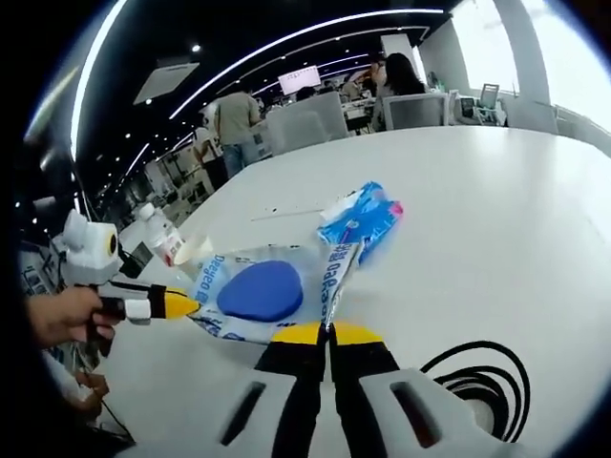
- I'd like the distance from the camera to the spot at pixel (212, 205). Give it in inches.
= 28.0
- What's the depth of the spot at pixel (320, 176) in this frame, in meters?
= 0.558
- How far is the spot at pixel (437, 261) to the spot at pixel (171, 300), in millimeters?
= 317
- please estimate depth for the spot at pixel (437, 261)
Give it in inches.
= 8.8
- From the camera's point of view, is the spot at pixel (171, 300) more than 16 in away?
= No
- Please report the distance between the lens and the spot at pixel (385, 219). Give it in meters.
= 0.291
